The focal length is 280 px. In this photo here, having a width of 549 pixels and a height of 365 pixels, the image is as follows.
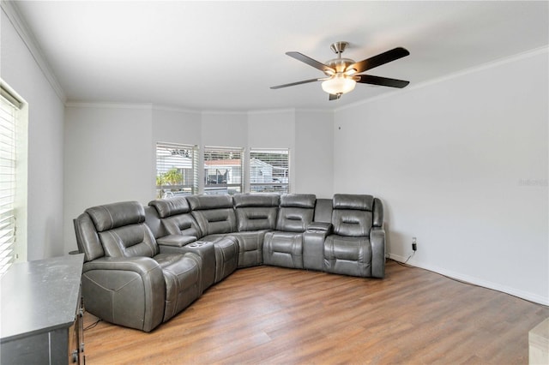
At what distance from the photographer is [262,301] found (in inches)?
118

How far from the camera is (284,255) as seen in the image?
4.10 meters

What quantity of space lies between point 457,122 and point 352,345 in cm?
310

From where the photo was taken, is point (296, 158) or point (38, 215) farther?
point (296, 158)

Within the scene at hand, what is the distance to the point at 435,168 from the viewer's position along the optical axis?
3906mm

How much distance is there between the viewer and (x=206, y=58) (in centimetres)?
301

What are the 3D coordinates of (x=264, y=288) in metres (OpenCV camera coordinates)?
(-0.12, 1.28, 3.36)

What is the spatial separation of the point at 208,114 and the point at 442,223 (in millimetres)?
4376

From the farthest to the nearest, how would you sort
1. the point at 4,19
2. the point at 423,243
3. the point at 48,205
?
the point at 423,243, the point at 48,205, the point at 4,19

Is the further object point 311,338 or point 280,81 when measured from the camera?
point 280,81

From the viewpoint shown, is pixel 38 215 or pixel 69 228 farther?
pixel 69 228

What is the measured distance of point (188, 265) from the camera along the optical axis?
9.29 feet

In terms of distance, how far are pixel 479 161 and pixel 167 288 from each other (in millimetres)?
3818

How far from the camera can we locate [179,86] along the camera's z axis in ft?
13.0

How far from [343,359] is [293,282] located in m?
1.55

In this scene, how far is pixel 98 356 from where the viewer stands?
2.05m

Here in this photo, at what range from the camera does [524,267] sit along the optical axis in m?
3.04

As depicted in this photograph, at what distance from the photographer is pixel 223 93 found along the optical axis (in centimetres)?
431

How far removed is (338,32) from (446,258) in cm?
324

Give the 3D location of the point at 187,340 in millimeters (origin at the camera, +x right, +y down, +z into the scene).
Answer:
(-714, 1298, 2270)

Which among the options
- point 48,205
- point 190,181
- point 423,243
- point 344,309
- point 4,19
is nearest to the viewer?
point 4,19

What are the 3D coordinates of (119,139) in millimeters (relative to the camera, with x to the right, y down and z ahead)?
(-2667, -746, 4766)

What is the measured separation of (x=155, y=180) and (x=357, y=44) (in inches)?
153
